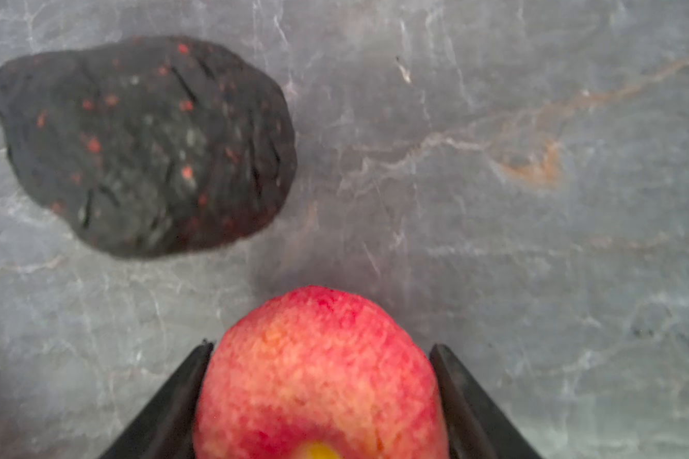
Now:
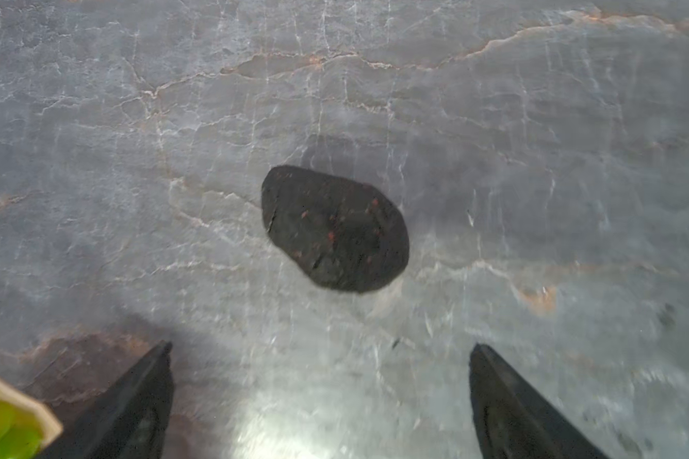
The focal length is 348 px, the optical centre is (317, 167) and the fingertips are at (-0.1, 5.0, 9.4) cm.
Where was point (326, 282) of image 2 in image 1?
[124, 246]
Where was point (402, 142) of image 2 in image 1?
out of view
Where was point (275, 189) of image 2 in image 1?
[8, 95]
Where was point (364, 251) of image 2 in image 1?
[171, 158]
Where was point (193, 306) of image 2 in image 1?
[5, 341]
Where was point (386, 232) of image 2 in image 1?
[204, 101]
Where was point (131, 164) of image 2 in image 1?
out of view
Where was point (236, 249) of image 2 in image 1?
[49, 233]
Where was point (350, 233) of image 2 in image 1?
[135, 124]
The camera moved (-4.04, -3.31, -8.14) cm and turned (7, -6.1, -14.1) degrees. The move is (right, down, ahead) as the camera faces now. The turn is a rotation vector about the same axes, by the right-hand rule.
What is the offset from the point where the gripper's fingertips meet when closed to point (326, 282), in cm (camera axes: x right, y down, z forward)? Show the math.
Match in image 1: (124, 246)
Lens distortion: small
Without the rotation = (124, 246) rotated by (-7, 6.1, 14.1) degrees = (147, 242)
Shift in x = 147 - 326 = -179 px
Pixels from centre = 147 - 317 = -170 px
Depth = (focal length * move right - pixels from centre * move ahead) / shift = (348 * (-4.04) - (-170) * (-8.14)) / (-179) = (-1405.92 - 1383.8) / (-179) = -2789.72 / (-179) = 15.6 cm
Right of the camera: about 0.4 cm
Down from the camera: about 4.8 cm
Offset = (right, down, depth) - fingertips = (0.4, 4.8, 15.6) - (-0.1, 5.0, 9.4) = (0.5, -0.2, 6.2) cm
Would the fingertips close on that exact spot? no
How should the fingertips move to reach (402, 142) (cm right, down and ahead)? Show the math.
Match in image 1: out of view, so can't triangulate
Depth: about 20.9 cm
Right of the camera = (x - centre x) * depth / focal length = (402 - 317) * 20.9 / 348 = 5.1 cm
Down from the camera = (y - centre y) * depth / focal length = (142 - 167) * 20.9 / 348 = -1.5 cm
Offset = (right, down, depth) - fingertips = (5.1, -1.5, 20.9) - (-0.1, 5.0, 9.4) = (5.2, -6.5, 11.5) cm
Would the fingertips close on that exact spot? no
